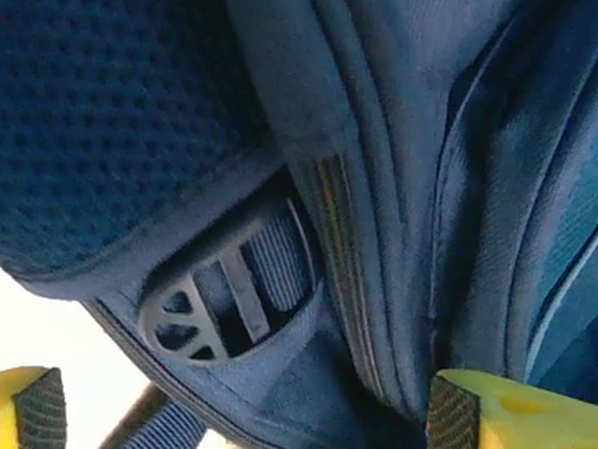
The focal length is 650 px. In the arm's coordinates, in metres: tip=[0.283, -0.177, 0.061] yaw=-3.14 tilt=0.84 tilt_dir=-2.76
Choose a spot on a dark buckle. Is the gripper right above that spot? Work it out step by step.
Dark buckle: pixel (218, 306)
Spot straight below the gripper: (104, 334)
Offset right in the image ≈ 0.019 m
Offset up in the image ≈ 0.003 m
Image right, in the arm's axes = (cos(yaw), sin(yaw)) = (cos(-3.14), sin(-3.14)) = (-1.000, -0.002)
Image up, in the arm's axes = (-sin(yaw), cos(yaw)) = (0.002, -1.000)
Move = offset right × image right + offset up × image up = 0.019 × (-1.000, -0.002) + 0.003 × (0.002, -1.000) = (-0.019, -0.003) m
Target = tip + move = (0.283, -0.177) + (-0.019, -0.003) = (0.264, -0.180) m
Length of the move = √((-0.019)² + (-0.003)²) = 0.019 m
Lined up (within 0.02 m)? 0.019 < 0.02, so yes
